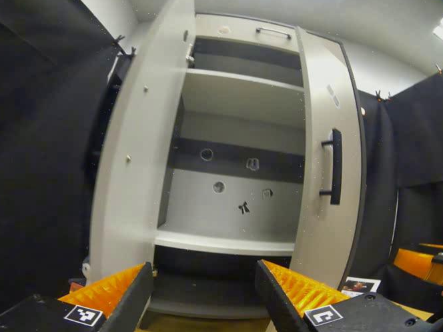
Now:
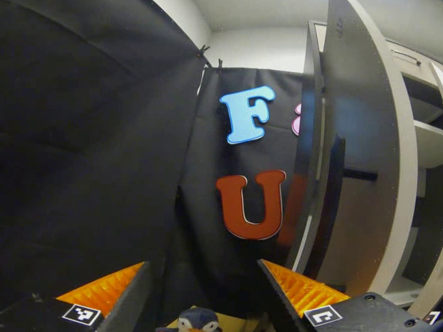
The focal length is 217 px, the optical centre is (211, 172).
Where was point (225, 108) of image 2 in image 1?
hidden
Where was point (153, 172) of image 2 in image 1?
[62, 146]
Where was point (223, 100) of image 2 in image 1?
hidden
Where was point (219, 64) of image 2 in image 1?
[132, 51]
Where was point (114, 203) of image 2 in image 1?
[31, 172]
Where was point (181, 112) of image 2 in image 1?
[90, 94]
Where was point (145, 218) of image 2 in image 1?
[57, 187]
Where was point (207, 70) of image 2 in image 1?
[121, 57]
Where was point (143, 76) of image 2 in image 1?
[59, 63]
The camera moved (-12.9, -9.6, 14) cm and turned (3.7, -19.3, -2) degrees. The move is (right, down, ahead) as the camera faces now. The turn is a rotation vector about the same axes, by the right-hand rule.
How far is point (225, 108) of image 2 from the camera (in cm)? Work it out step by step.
Match in image 1: hidden, so can't triangulate
Depth ≈ 110.9 cm
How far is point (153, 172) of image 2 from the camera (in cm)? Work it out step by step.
Match in image 1: (62, 146)
Lens distortion: too large to triangulate
Depth ≈ 85.7 cm
